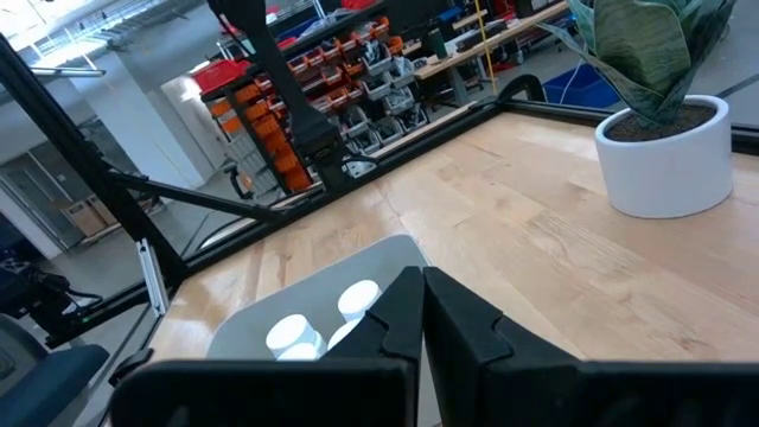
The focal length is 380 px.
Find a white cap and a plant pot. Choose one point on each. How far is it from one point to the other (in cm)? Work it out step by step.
White cap: at (359, 295), depth: about 29.8 cm
Plant pot: at (668, 173), depth: about 30.7 cm
Gap across the image: about 26.7 cm
Depth gap = 30.7 - 29.8 = 0.9 cm
Distance = sqrt(gap across the image^2 + depth gap^2) = sqrt(26.7^2 + 0.9^2) = 26.7 cm
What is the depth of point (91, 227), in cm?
488.2
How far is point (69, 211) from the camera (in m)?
4.759
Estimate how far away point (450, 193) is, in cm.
56.2
